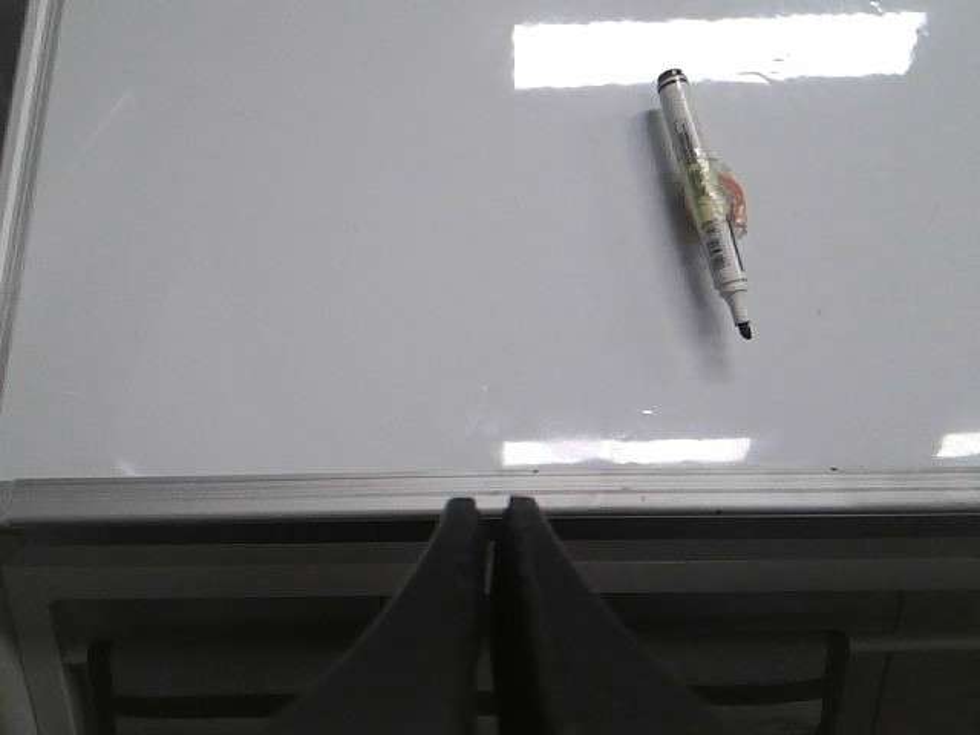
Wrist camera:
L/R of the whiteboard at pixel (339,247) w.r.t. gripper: left
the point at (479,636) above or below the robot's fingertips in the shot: below
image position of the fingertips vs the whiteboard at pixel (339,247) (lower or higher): lower
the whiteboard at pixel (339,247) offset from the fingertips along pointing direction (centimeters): 26
